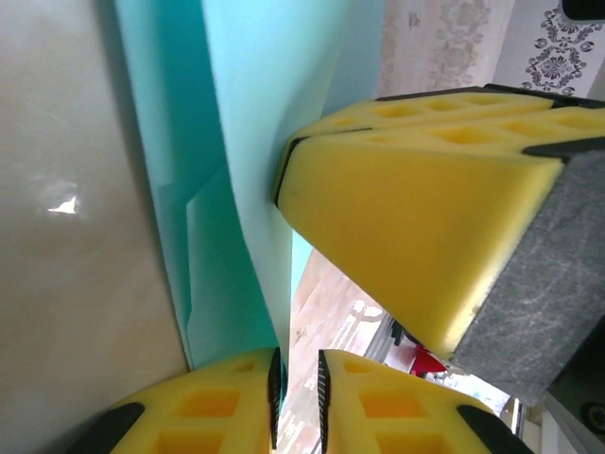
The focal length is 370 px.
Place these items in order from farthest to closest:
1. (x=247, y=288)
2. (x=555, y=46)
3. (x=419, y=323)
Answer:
(x=555, y=46)
(x=247, y=288)
(x=419, y=323)

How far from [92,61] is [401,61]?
0.13 m

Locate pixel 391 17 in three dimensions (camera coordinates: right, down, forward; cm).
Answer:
(3.1, -6.9, 12.0)

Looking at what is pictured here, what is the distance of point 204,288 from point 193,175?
0.02 metres

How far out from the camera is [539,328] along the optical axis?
64 millimetres

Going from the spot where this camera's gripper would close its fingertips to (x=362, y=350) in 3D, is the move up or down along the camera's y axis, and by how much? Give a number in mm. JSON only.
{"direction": "down", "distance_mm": 50}

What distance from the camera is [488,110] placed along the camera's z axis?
77 millimetres

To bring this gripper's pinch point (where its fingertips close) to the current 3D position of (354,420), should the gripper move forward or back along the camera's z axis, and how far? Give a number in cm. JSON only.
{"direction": "back", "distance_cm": 3.4}

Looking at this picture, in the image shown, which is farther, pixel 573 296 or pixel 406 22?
pixel 406 22

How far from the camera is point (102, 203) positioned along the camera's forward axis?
50 mm

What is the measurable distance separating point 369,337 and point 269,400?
20.2 centimetres

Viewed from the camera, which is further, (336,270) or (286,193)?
(336,270)

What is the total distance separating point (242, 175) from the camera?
0.200 ft

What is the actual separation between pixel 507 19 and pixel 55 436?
553 mm

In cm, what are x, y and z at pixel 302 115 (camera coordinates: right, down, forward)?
(0.1, -2.3, 7.4)

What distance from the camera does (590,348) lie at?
8.4 centimetres

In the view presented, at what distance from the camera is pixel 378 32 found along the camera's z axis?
0.11 metres

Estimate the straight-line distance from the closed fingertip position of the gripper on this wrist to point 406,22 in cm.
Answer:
12.3

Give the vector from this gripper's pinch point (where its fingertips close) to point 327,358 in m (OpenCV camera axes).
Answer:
(0.006, -0.006, -0.012)

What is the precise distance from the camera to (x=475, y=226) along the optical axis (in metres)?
0.05

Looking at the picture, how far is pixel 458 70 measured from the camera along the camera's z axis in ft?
0.84

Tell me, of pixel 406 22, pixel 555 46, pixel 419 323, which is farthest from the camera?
pixel 555 46

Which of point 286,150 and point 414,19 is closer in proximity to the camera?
point 286,150

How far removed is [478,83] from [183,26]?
0.41m

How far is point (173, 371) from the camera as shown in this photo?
0.249 ft

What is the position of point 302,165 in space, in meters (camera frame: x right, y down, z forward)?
(0.001, -0.011, 0.063)
